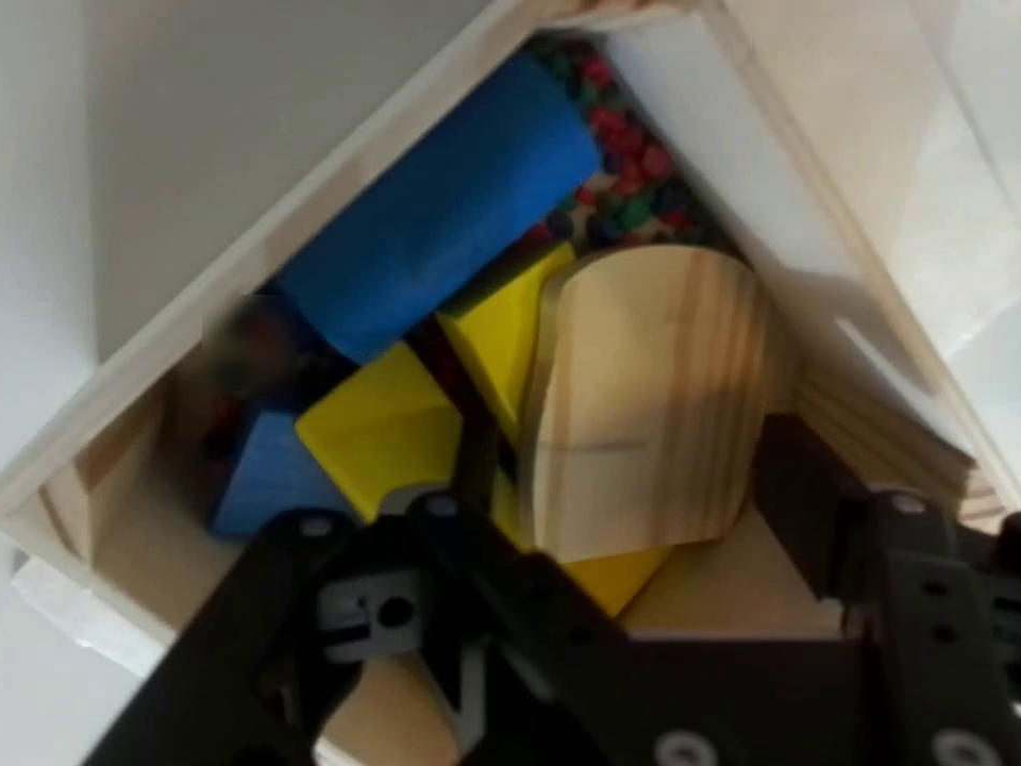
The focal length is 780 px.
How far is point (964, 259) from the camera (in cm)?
19.7
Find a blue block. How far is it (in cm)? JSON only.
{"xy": [272, 480], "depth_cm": 15.8}
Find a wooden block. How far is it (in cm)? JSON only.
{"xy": [650, 395], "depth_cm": 16.7}
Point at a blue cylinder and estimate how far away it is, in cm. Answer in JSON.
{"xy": [442, 207], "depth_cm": 13.9}
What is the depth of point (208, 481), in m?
0.172
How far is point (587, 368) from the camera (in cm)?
15.9
